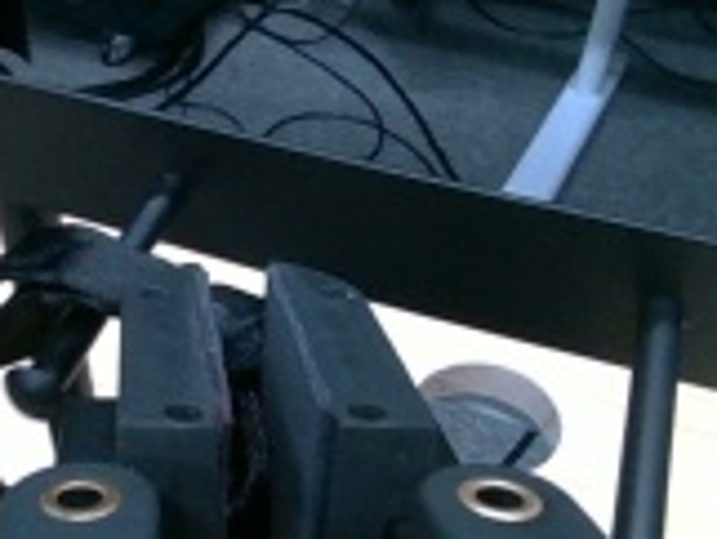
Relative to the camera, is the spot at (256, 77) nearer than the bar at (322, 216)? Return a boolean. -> False
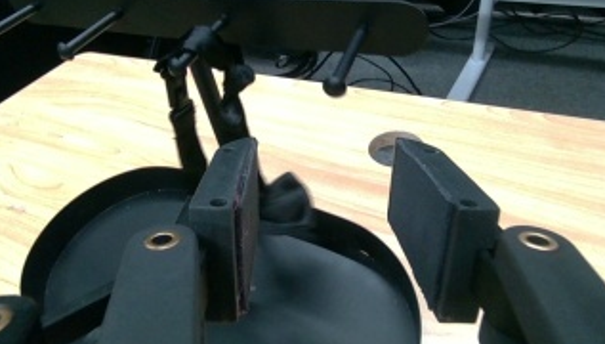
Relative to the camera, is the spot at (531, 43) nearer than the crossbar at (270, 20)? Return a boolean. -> False
